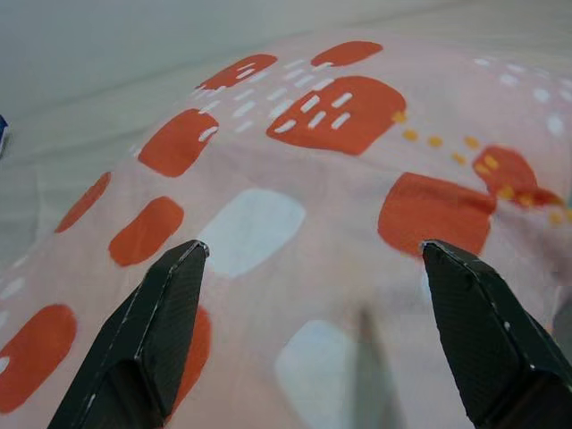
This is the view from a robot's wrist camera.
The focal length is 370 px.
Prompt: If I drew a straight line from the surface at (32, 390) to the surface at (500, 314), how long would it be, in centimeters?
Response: 18.7

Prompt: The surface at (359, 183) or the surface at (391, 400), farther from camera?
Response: surface at (359, 183)

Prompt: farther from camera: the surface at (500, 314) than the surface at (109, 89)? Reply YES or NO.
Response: NO

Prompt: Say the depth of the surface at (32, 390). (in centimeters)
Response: 16.0

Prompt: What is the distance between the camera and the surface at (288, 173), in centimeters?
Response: 19.8

